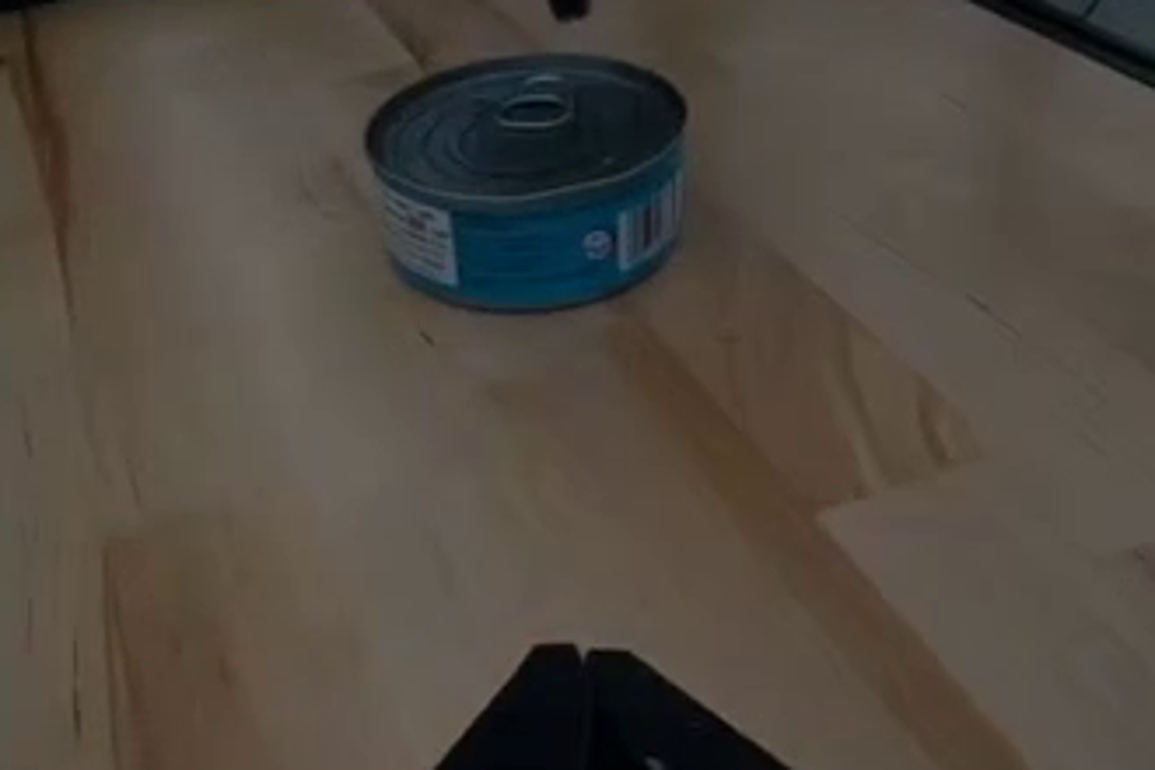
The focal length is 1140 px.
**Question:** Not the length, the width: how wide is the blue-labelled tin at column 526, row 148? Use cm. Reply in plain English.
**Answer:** Width-wise, the blue-labelled tin at column 526, row 148 comes in at 7.6 cm.

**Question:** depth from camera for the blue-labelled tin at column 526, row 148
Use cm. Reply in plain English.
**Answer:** Looking through the camera, the blue-labelled tin at column 526, row 148 is about 29.1 cm away.

